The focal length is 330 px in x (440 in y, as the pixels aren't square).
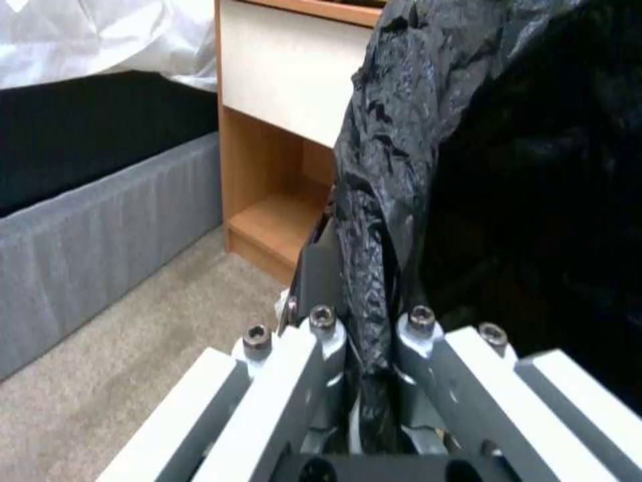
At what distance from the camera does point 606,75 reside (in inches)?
5.96

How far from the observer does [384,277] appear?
9.8 centimetres

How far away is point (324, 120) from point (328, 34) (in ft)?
0.328

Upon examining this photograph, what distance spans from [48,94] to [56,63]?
0.223 ft

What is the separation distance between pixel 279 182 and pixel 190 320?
1.245 ft

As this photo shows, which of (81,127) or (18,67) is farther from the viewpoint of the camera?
(81,127)

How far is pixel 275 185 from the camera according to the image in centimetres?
88.6

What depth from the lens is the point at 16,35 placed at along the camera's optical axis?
1.302 feet

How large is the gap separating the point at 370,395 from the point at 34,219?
2.001 feet

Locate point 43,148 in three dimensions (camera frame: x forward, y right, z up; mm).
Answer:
(495, -420, 105)

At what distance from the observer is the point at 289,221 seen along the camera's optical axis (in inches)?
31.31

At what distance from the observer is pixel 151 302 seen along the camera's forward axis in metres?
0.654

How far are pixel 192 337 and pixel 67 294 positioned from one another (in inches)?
8.46

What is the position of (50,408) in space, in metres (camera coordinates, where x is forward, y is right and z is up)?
(0.491, -0.406, -0.190)

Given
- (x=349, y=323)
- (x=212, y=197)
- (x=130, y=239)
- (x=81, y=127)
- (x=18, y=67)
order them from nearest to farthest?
1. (x=349, y=323)
2. (x=18, y=67)
3. (x=81, y=127)
4. (x=130, y=239)
5. (x=212, y=197)

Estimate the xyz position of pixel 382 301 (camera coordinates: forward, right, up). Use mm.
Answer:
(95, 18, -13)

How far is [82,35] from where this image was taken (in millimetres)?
453

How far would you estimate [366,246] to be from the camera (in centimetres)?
10.1

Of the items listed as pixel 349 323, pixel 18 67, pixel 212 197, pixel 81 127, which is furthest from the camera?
pixel 212 197

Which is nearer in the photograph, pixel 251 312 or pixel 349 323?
pixel 349 323

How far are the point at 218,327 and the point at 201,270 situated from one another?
0.494 feet

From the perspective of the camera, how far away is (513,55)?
0.388 feet

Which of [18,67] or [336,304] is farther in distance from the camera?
[18,67]
